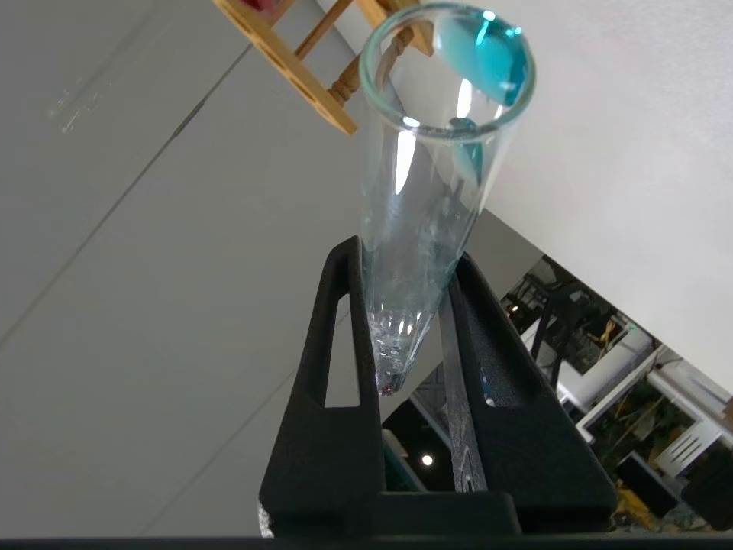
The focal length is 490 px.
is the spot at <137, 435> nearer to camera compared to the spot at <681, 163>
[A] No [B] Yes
[A]
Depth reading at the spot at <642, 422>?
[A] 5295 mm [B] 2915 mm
[B]
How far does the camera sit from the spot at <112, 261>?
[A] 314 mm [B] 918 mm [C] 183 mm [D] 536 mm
[D]
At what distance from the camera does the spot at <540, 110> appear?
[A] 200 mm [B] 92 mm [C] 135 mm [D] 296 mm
[D]
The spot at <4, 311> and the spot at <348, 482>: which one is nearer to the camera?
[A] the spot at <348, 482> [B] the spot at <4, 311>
[A]
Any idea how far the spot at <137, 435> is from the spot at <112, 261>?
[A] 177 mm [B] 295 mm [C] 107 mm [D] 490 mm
[B]
